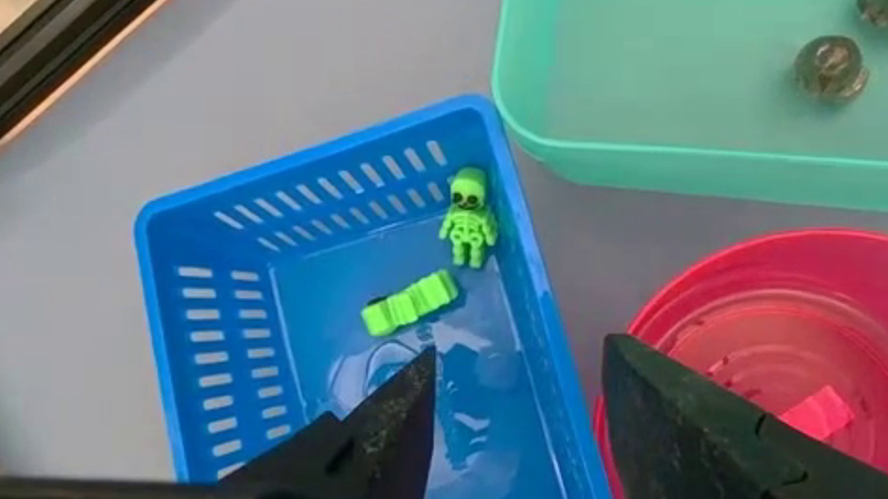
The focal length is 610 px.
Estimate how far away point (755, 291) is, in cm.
19.0
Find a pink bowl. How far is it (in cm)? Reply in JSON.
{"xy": [838, 321], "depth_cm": 18.7}
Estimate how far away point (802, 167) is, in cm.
14.6
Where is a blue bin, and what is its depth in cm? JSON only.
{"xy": [299, 237], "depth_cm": 21.7}
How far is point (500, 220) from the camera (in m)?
0.196
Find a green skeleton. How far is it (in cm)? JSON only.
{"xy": [470, 226], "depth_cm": 19.8}
